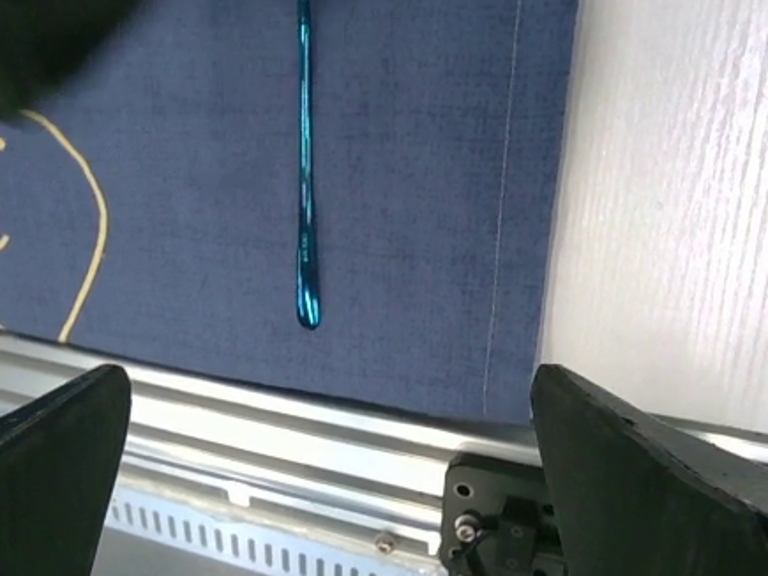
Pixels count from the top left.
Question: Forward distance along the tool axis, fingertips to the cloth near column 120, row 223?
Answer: 0.169 m.

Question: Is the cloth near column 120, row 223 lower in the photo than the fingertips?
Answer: No.

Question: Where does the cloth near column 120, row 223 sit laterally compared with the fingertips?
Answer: Left by 0.111 m.

